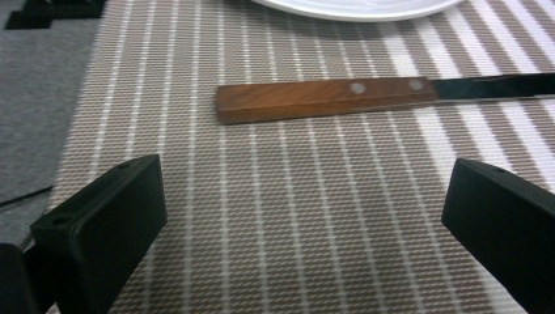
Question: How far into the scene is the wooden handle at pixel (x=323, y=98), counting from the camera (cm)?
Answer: Approximately 13 cm.

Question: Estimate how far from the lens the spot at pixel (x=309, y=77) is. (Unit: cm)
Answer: Approximately 14 cm.

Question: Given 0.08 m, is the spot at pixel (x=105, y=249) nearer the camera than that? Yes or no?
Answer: Yes.

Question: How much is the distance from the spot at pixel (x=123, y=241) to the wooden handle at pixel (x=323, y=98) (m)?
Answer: Approximately 0.10 m.

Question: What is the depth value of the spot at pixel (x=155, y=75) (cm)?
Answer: Approximately 14 cm.

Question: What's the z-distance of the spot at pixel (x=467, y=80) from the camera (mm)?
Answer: Approximately 143 mm.

